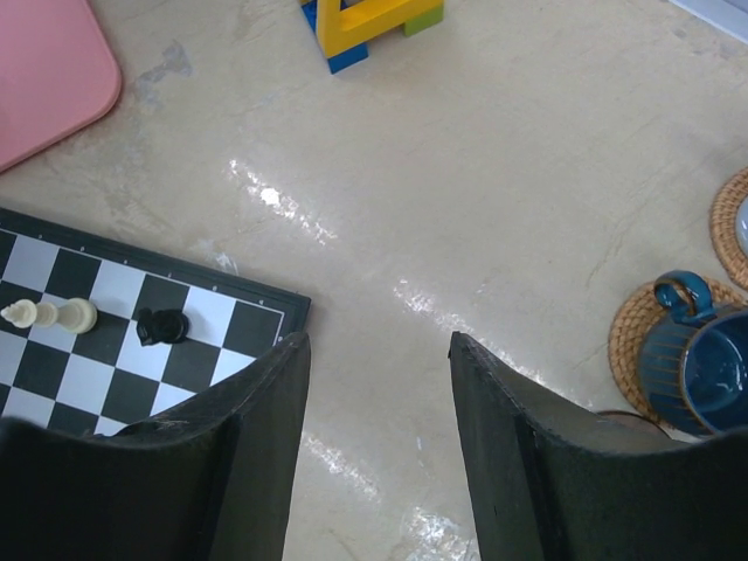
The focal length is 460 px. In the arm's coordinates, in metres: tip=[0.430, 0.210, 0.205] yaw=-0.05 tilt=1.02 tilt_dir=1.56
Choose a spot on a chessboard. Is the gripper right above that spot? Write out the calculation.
Chessboard: at (95, 382)
Going straight down, the gripper lands at: (399, 349)
Offset right in the picture ≈ -0.217 m
Offset up in the picture ≈ -0.025 m
Picture right, in the arm's axes = (cos(yaw), sin(yaw)) = (cos(-0.05), sin(-0.05)) = (0.999, -0.050)
Picture up, in the arm's axes = (-sin(yaw), cos(yaw)) = (0.050, 0.999)
Move = offset right × picture right + offset up × picture up = -0.217 × (0.999, -0.050) + (-0.025) × (0.050, 0.999) = (-0.218, -0.014) m
New position = tip + move = (0.430, 0.210) + (-0.218, -0.014) = (0.212, 0.196) m
Length of the move = √((-0.218)² + (-0.014)²) = 0.218 m
Lined up (within 0.02 m)? 0.218 ≥ 0.02, so no
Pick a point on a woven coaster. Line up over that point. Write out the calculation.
Woven coaster: at (639, 312)
Going straight down, the gripper lands at: (399, 349)
Offset right in the picture ≈ 0.168 m
Offset up in the picture ≈ 0.025 m
Picture right, in the arm's axes = (cos(yaw), sin(yaw)) = (cos(-0.05), sin(-0.05)) = (0.999, -0.050)
Picture up, in the arm's axes = (-sin(yaw), cos(yaw)) = (0.050, 0.999)
Move = offset right × picture right + offset up × picture up = 0.168 × (0.999, -0.050) + 0.025 × (0.050, 0.999) = (0.169, 0.017) m
New position = tip + move = (0.430, 0.210) + (0.169, 0.017) = (0.599, 0.227) m
Length of the move = √(0.169² + 0.017²) = 0.170 m
Lined up before moving (within 0.02 m)? 0.170 ≥ 0.02, so no
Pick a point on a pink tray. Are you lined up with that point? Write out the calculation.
Pink tray: at (61, 81)
Going straight down, the gripper lands at: (399, 349)
Offset right in the picture ≈ -0.272 m
Offset up in the picture ≈ 0.213 m
Picture right, in the arm's axes = (cos(yaw), sin(yaw)) = (cos(-0.05), sin(-0.05)) = (0.999, -0.050)
Picture up, in the arm's axes = (-sin(yaw), cos(yaw)) = (0.050, 0.999)
Move = offset right × picture right + offset up × picture up = -0.272 × (0.999, -0.050) + 0.213 × (0.050, 0.999) = (-0.261, 0.226) m
New position = tip + move = (0.430, 0.210) + (-0.261, 0.226) = (0.169, 0.436) m
Length of the move = √((-0.261)² + 0.226²) = 0.345 m
Lined up (within 0.02 m)? 0.345 ≥ 0.02, so no
